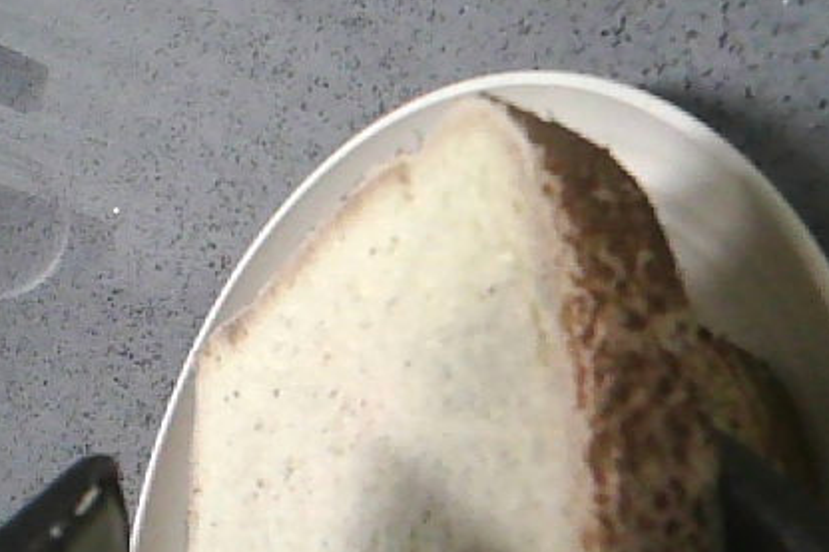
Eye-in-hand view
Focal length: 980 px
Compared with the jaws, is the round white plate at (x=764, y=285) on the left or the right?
That's right.
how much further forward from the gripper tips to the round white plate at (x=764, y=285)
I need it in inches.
That'd be 2.0 in.
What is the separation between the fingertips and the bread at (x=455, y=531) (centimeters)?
The fingertips are 1.0 cm from the bread at (x=455, y=531).
